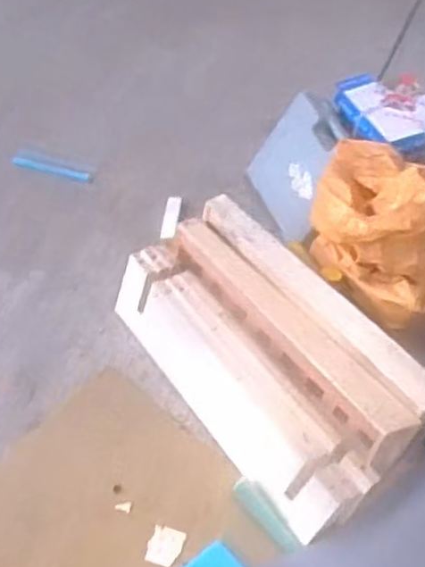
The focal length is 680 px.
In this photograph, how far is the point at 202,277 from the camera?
160.4 cm

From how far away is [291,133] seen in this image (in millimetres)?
1930

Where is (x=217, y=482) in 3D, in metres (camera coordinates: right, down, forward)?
(0.011, 0.453, 1.520)

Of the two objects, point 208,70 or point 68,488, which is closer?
point 68,488

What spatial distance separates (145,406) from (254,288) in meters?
0.390

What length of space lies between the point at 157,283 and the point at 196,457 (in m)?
0.422

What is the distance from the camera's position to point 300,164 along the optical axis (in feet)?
6.236

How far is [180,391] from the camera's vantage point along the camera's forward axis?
1.638 meters

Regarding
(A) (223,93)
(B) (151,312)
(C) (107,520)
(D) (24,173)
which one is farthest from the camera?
(A) (223,93)

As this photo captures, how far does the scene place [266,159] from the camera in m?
1.990

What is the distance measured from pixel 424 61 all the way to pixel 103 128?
1010 millimetres

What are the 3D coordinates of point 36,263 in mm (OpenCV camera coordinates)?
(-465, -51, 1799)

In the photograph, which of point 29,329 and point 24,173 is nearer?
point 29,329

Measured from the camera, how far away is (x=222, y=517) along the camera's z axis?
1.471 metres

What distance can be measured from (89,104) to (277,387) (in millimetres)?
1187

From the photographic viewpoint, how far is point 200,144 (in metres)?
2.136

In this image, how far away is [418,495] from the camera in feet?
4.574

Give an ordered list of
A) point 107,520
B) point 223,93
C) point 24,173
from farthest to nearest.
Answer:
point 223,93 → point 24,173 → point 107,520

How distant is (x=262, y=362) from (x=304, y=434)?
19.0 centimetres

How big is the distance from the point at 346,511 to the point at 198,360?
485 millimetres

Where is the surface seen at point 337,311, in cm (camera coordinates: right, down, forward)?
(27.1, 6.1, 147.2)

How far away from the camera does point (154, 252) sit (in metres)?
1.654

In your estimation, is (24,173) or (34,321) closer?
(34,321)
